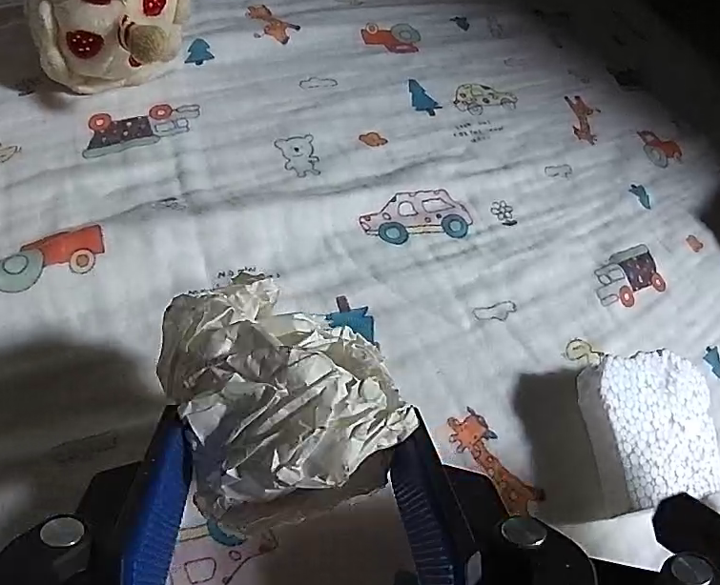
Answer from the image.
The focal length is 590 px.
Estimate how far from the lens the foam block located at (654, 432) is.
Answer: About 19.7 cm
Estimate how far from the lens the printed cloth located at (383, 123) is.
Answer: About 29.7 cm
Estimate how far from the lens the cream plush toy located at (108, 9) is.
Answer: About 21.4 cm
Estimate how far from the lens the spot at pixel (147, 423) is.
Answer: About 17.8 cm
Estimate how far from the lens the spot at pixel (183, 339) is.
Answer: About 12.2 cm
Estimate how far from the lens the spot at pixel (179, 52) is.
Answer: About 29.0 cm
